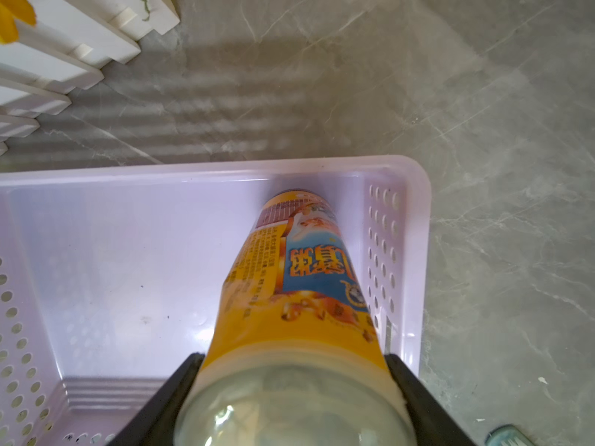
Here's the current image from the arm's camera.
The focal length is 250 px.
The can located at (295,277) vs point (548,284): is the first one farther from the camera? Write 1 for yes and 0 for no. 0
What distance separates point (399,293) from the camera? Around 14.1 centimeters.
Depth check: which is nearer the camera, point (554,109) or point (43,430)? Looks like point (554,109).
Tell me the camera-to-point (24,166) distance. 21.2 centimeters or so.
